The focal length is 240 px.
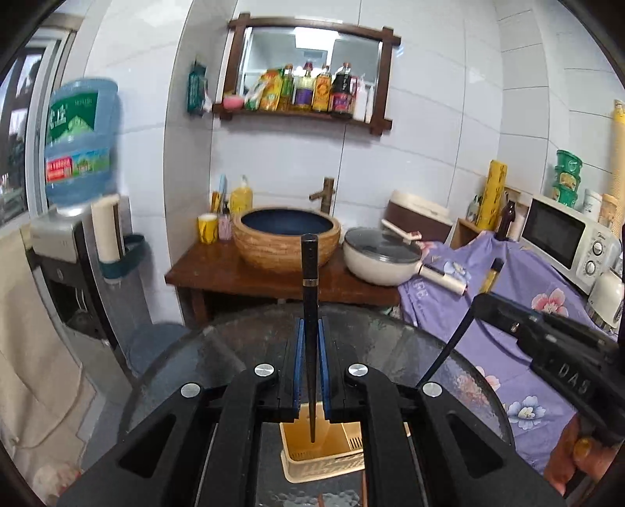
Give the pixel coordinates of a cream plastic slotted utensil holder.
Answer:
(324, 456)

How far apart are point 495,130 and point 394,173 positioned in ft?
2.386

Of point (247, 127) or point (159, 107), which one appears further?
point (247, 127)

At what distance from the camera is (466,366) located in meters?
0.475

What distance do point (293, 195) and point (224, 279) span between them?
20.70 inches

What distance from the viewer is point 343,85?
2.456ft

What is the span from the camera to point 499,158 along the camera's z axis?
0.933 m

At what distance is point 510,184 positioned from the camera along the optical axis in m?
0.864

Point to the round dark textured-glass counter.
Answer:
(391, 335)

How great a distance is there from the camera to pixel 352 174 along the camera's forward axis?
102.4 centimetres

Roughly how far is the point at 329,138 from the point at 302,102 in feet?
0.688

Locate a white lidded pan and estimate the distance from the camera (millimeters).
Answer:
(381, 261), 713 millimeters

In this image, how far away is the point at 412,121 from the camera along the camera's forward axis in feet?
2.975

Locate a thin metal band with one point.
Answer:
[310,282]

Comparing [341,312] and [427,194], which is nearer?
[341,312]

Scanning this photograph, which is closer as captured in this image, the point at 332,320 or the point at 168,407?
the point at 168,407

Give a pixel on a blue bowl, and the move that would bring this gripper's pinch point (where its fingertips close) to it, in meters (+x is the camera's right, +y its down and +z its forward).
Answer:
(287, 244), offset (-0.071, -0.087, 0.565)

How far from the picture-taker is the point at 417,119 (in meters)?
0.902

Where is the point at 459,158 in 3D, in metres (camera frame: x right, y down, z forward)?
(0.757, -0.534, 0.979)

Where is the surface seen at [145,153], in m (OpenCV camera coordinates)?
(-0.531, -0.346, 0.568)

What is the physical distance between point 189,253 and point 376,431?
3.090ft

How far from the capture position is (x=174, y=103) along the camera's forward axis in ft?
1.773
